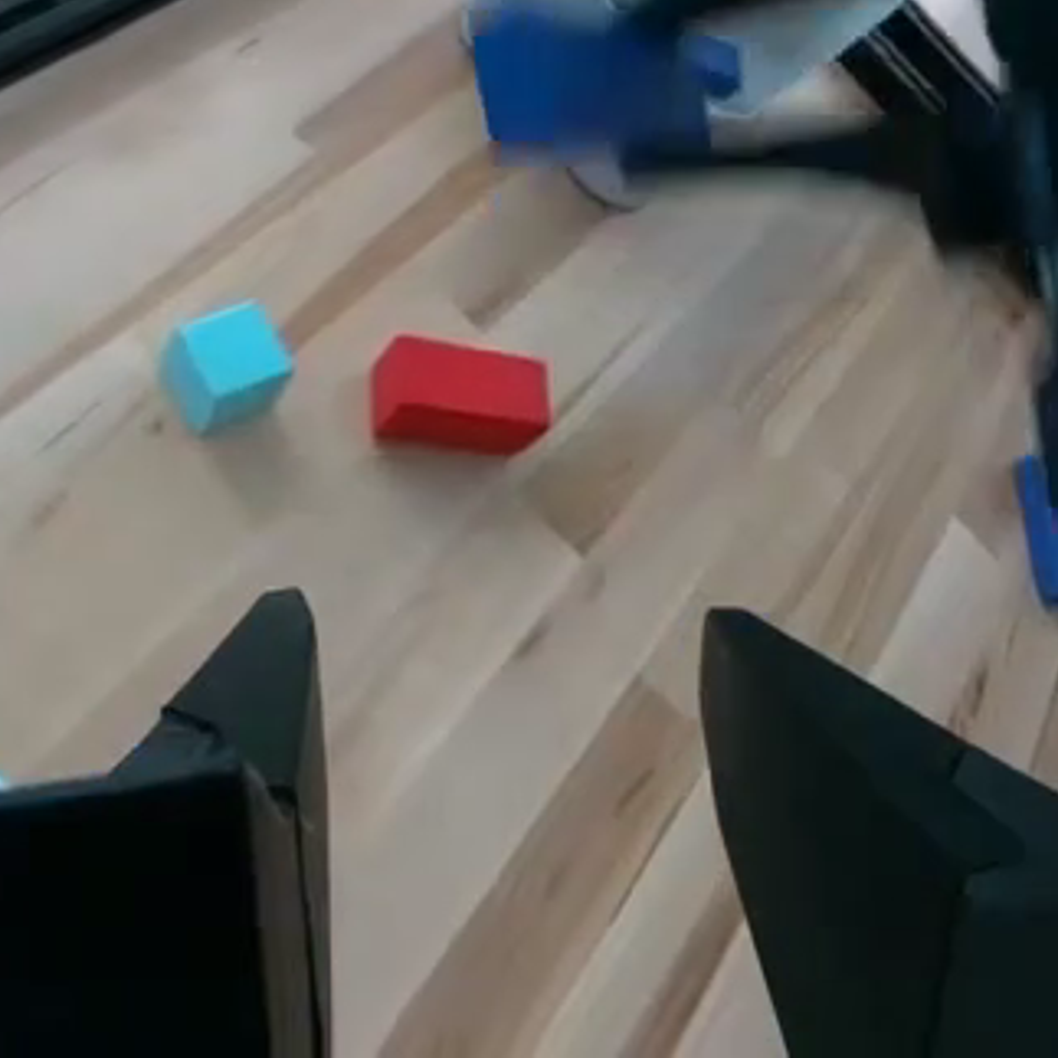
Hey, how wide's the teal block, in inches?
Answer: 1.7 inches
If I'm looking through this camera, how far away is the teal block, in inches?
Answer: 13.7 inches
